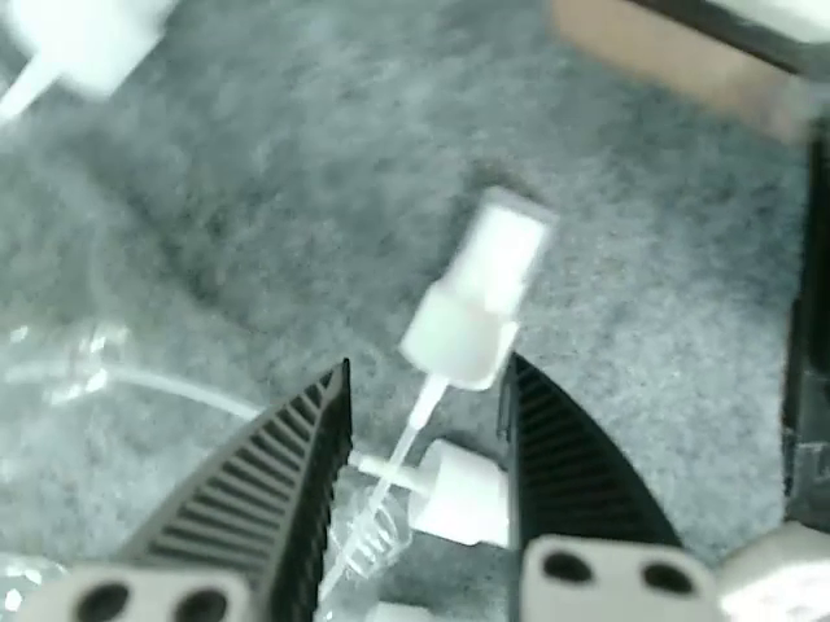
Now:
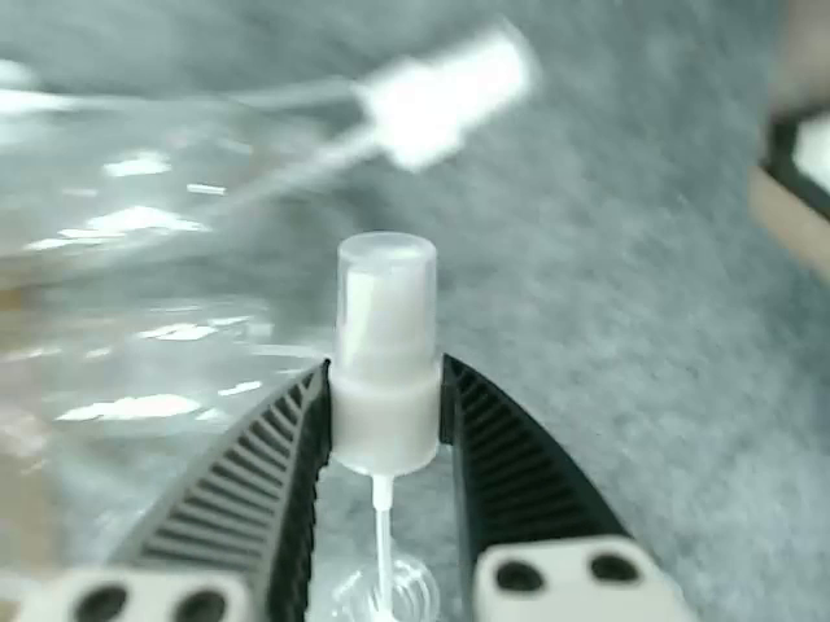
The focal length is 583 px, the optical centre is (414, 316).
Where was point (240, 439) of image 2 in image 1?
on the gripper
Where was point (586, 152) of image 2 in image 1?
[324, 2]
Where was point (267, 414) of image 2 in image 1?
on the gripper
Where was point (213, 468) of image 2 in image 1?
on the gripper
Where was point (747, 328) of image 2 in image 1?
[587, 179]
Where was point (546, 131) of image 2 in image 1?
out of view
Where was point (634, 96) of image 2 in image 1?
out of view
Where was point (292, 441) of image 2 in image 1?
on the gripper
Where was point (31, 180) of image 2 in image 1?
out of view
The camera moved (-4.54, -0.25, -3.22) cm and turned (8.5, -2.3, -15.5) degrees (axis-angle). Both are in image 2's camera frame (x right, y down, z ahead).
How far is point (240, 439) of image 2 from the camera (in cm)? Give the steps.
Match in image 1: it moves with the camera, so can't triangulate
Depth ~ 10.5 cm
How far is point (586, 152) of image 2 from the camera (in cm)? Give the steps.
Match in image 1: (324, 2)
Lens distortion: small
Without the rotation = (324, 2) rotated by (-8.5, 2.3, 15.5) degrees = (423, 97)
Parallax in x = 423 - 586 = -163 px
Pixels from centre = 423 - 414 = 9 px
Depth = (focal length * move right - pixels from centre * move ahead) / parallax = (583 * (-4.54) - 9 * (-3.22)) / (-163) = (-2646.82 - (-28.98)) / (-163) = -2617.84 / (-163) = 16.1 cm
